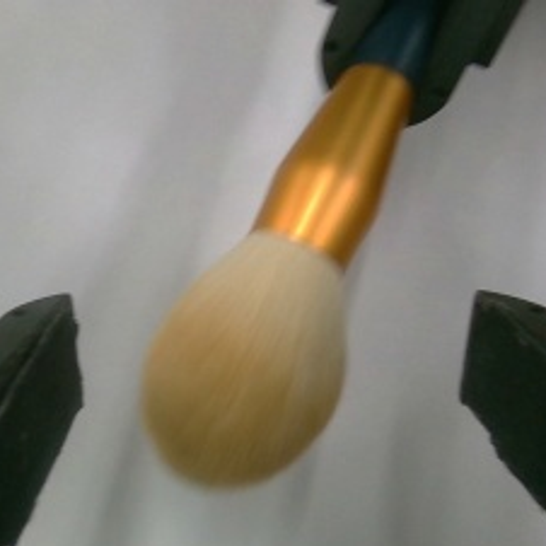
Where along the depth axis is the gold ferrule, counting from the camera (millimeters)? Tell me briefly. 108 millimetres or so.
What's the minimum gripper opening that fits around the gold ferrule (millimeters)? Tell me briefly. That'd be about 20 millimetres.
Distance between the gold ferrule @ x=320, y=204 and the brush @ x=242, y=375 please
Answer in millimeters. Tell me briefly. Best guess: 39 millimetres.
